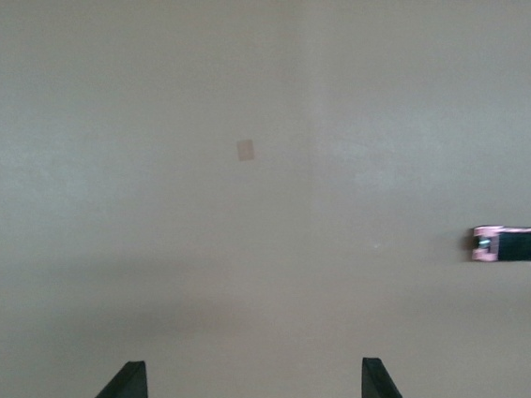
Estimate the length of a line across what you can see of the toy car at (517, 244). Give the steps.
True size ≈ 5.1 cm
Edges: (517, 227), (517, 260)
Size in the image = 260 - 227 = 33 px
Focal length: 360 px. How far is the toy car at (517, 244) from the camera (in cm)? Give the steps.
Depth = focal length * true size / size in the image = 360 * 5.1 / 33 = 55.6 cm
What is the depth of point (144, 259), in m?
0.55
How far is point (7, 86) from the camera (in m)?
0.52
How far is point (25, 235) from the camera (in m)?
0.53
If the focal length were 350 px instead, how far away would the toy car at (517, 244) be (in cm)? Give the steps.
Depth = focal length * true size / size in the image = 350 * 5.1 / 33 = 54.1 cm
